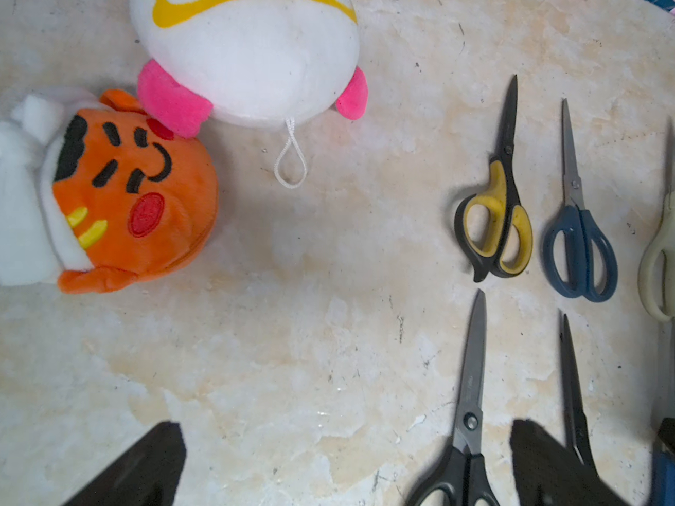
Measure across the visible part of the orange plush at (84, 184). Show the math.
Real size ≈ 9.0 cm
Edges: (66, 90), (105, 291)
Size in pixels = √((105 - 66)² + (291 - 90)²) = 205 px
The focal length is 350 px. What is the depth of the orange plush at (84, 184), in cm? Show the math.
Distance = focal length · real size / size in pixels = 350 · 9.0 / 205 = 15.4 cm
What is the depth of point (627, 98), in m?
0.337
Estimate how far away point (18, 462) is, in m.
0.167
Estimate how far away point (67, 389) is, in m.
0.178
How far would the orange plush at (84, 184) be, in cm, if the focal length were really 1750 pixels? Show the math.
Distance = focal length · real size / size in pixels = 1750 · 9.0 / 205 = 76.8 cm
